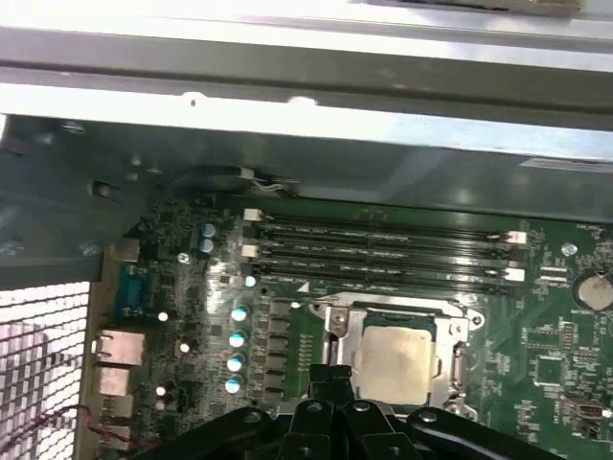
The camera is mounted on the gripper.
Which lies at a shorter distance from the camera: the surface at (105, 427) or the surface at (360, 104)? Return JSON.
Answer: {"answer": "surface at (360, 104)"}
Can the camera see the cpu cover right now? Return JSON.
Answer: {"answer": true}
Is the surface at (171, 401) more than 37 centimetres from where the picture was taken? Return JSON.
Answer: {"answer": false}
